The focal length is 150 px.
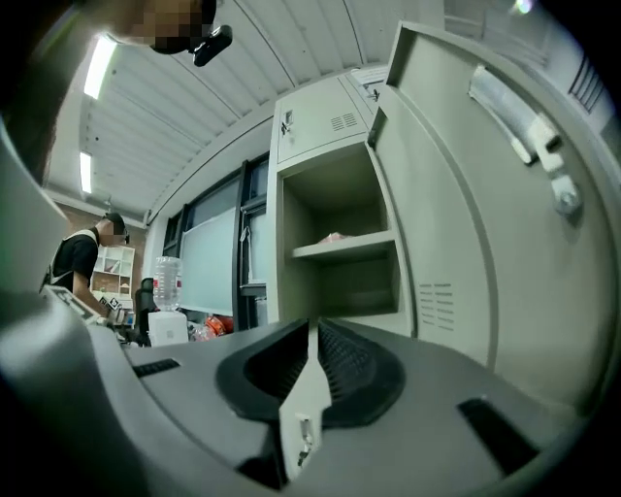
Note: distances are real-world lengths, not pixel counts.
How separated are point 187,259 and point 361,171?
2629 millimetres

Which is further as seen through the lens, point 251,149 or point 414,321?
point 251,149

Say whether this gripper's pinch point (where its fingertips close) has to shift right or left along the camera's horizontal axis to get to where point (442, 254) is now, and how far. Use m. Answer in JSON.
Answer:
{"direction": "right", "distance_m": 0.163}

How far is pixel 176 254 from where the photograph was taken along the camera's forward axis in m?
1.959

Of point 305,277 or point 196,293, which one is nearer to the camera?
point 305,277

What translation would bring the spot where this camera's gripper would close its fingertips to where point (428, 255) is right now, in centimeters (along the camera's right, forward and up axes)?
(16.7, 6.1, 4.0)

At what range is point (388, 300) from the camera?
1.818ft

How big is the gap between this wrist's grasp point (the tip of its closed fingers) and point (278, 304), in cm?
20.7

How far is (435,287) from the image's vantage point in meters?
0.154

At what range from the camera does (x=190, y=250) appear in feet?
6.299

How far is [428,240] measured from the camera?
6.50 inches

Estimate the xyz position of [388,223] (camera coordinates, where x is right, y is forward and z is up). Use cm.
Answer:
(22.2, 38.7, 6.4)

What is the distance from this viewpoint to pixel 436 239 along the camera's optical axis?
5.86 inches

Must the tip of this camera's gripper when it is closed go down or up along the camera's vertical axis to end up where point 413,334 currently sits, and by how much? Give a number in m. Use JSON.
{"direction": "down", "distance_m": 0.088}

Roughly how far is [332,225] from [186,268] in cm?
242.7

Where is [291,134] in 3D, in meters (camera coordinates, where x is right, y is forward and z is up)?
(-0.059, 0.389, 0.348)

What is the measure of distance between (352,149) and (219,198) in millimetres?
2135

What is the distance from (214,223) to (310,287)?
1815 millimetres

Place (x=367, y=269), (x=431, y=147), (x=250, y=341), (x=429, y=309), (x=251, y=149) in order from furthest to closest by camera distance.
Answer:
(x=251, y=149)
(x=367, y=269)
(x=429, y=309)
(x=431, y=147)
(x=250, y=341)

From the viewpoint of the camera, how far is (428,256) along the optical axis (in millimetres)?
168

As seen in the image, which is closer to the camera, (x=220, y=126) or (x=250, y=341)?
(x=250, y=341)

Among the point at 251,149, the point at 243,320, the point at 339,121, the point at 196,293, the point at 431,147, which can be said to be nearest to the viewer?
the point at 431,147

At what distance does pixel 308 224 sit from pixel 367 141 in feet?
1.268

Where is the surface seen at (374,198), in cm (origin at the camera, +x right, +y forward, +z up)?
(27.1, 58.1, 20.4)

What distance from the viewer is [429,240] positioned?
0.536 feet

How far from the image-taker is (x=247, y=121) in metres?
1.291

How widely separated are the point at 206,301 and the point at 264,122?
2.170m
